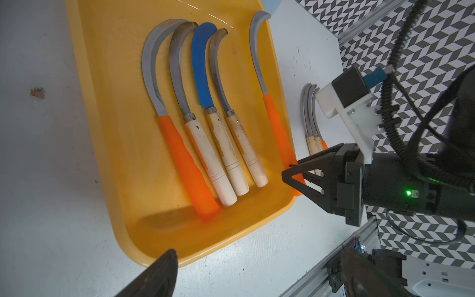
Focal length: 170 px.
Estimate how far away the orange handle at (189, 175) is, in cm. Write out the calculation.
Physical span: about 14.7 cm
Edges: (158, 119), (213, 217)
Span in pixels = sqrt((213 - 158)^2 + (217 - 119)^2) = 112 px
Depth = focal length * physical span / span in pixels = 170 * 14.7 / 112 = 22.3 cm
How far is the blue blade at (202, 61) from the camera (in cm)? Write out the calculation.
Physical span: about 13.5 cm
Edges: (201, 106), (204, 22)
Span in pixels = sqrt((204 - 201)^2 + (106 - 22)^2) = 84 px
Depth = focal length * physical span / span in pixels = 170 * 13.5 / 84 = 27.3 cm
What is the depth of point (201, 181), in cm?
23.3
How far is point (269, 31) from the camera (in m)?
0.278
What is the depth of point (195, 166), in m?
0.236
